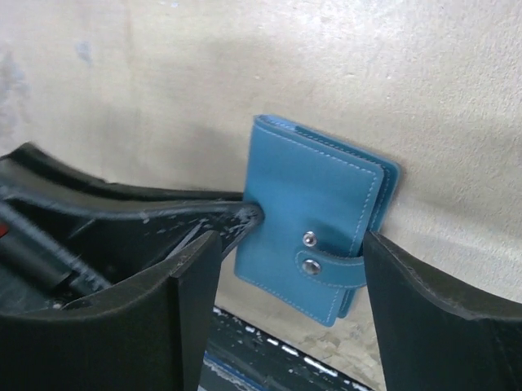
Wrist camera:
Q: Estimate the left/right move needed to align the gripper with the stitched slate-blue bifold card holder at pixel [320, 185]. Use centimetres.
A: Maybe 1.4 centimetres right.
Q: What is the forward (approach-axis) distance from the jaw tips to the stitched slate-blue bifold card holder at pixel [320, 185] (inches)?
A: That'd be 1.3 inches.
